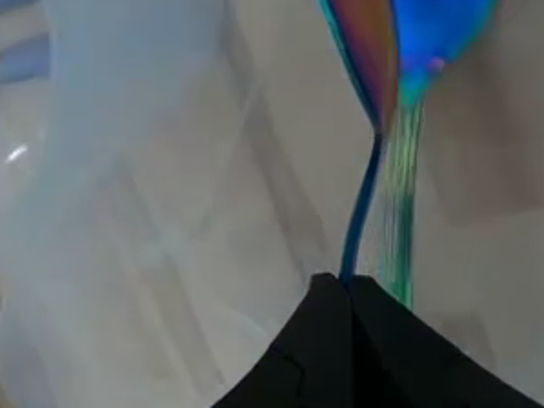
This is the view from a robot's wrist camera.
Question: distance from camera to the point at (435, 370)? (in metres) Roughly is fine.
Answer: 0.07 metres from the camera.

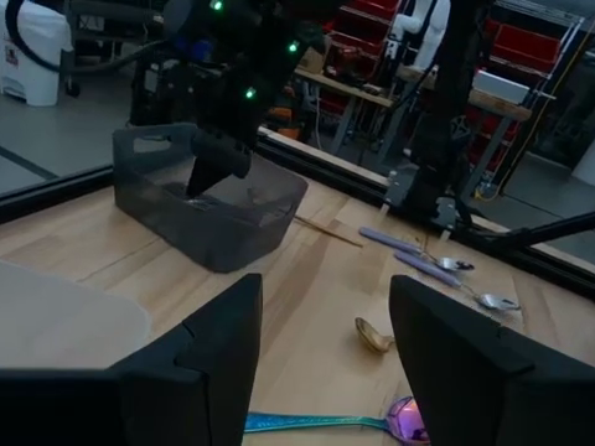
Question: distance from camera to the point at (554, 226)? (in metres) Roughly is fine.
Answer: 0.58 metres from the camera.

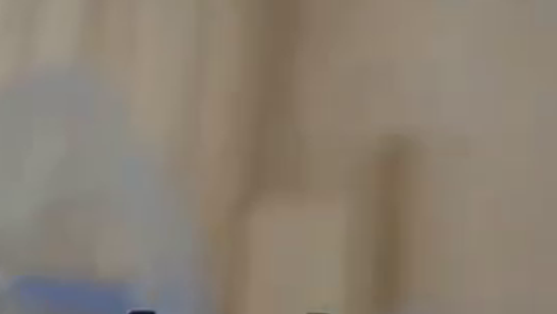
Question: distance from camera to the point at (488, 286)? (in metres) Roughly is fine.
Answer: 0.24 metres from the camera.

